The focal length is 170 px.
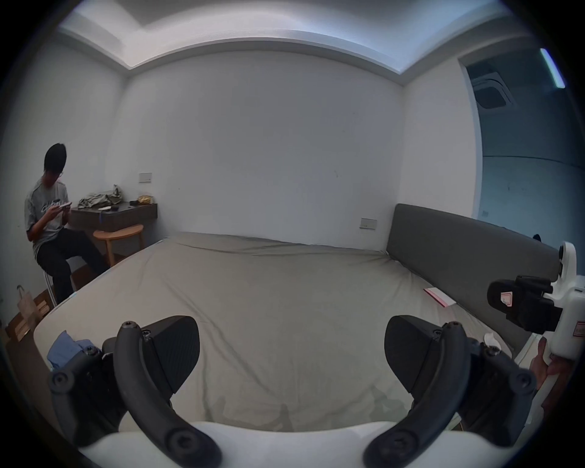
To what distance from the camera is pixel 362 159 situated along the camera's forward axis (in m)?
1.36

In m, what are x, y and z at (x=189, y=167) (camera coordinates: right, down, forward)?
(-0.905, -0.588, 1.265)

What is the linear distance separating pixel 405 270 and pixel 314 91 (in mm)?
1682

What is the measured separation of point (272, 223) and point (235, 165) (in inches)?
22.55

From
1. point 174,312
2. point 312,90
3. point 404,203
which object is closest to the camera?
point 174,312

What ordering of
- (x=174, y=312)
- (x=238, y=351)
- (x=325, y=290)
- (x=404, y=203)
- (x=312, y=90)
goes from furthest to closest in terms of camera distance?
(x=404, y=203), (x=312, y=90), (x=325, y=290), (x=174, y=312), (x=238, y=351)

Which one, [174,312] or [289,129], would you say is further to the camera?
[289,129]

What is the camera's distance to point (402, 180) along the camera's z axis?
4.593 ft

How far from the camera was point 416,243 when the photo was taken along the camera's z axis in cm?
113.1

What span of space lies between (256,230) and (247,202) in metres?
0.25

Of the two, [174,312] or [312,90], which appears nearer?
[174,312]

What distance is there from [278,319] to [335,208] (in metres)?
1.10

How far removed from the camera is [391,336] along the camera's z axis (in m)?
0.08

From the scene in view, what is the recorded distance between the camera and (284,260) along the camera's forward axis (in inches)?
44.05

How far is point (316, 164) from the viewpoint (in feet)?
4.43

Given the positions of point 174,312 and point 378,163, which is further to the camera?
point 378,163

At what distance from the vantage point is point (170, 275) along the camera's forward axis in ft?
2.32

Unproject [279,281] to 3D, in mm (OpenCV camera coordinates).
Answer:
(-65, 236, 854)

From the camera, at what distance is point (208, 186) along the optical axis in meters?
1.32

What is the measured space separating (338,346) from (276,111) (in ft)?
5.27

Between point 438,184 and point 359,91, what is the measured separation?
3.617 ft

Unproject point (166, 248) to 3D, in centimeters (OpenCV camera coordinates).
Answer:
(-87.0, 9.2, 99.2)

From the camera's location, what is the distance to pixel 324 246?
1.51 meters
